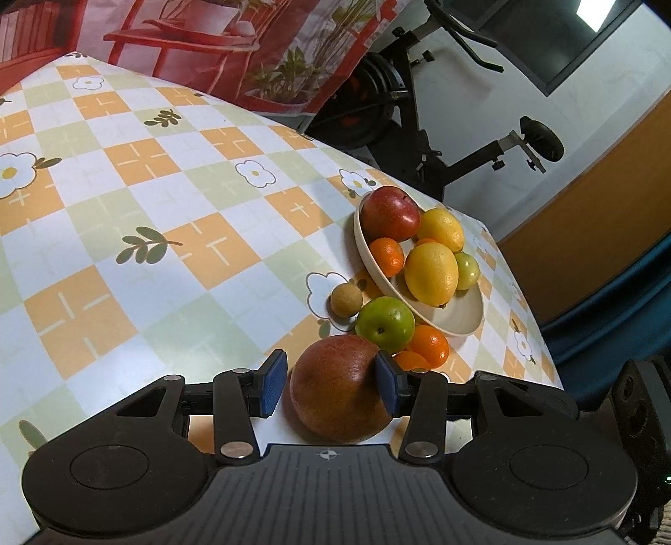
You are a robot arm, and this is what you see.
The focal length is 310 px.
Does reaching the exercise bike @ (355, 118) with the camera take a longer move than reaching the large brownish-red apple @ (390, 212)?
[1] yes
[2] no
[1] yes
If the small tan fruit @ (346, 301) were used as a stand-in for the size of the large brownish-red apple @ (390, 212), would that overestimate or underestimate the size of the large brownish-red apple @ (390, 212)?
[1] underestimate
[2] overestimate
[1] underestimate
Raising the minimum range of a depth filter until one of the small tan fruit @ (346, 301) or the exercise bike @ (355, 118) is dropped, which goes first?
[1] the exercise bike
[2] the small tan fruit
[2] the small tan fruit
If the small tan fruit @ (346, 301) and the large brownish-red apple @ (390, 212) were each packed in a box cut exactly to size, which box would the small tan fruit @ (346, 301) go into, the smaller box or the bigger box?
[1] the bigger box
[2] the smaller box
[2] the smaller box
